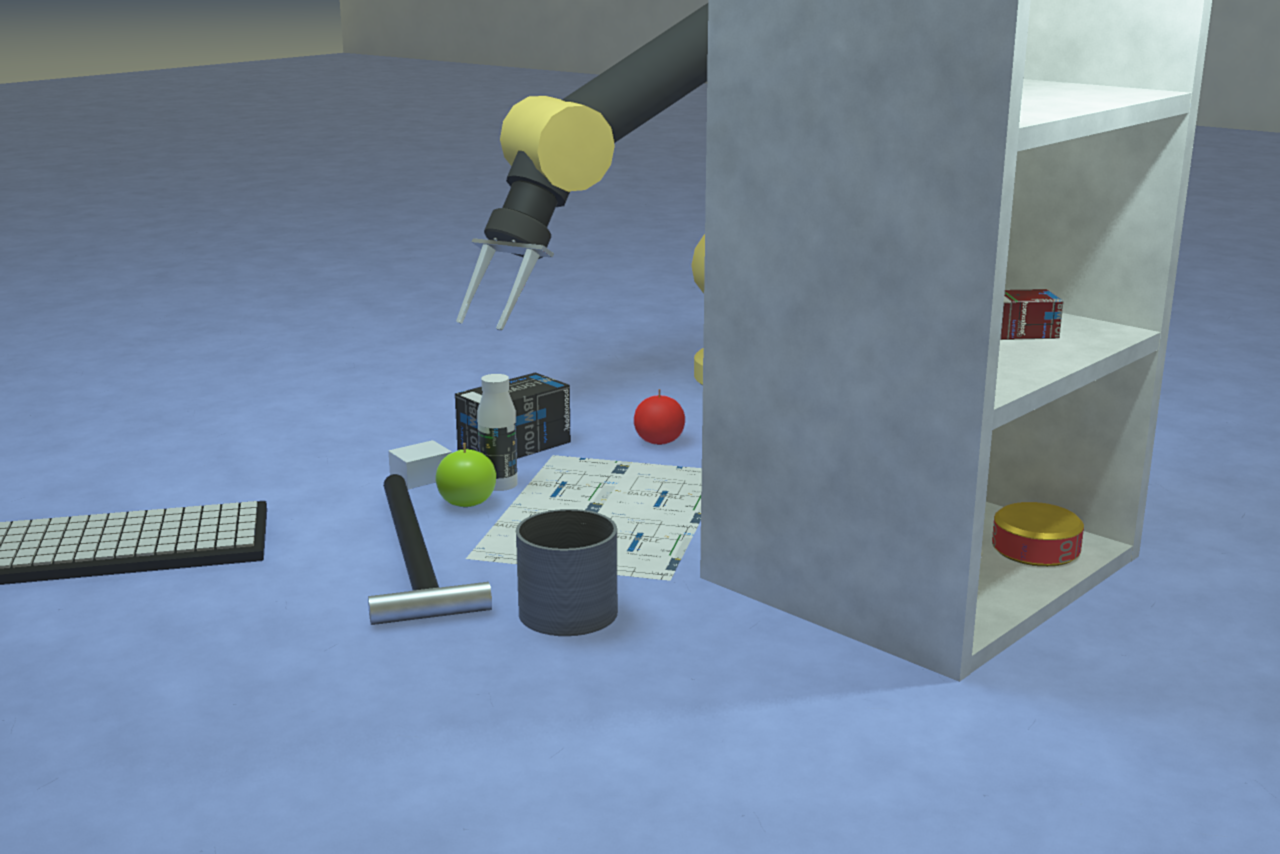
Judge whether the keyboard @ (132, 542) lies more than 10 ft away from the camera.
No.
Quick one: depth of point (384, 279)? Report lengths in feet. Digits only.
8.2
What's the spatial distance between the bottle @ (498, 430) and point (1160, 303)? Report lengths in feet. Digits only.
2.3
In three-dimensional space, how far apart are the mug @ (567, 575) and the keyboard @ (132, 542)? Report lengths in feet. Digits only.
1.6
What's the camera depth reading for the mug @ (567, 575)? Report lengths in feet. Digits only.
4.1
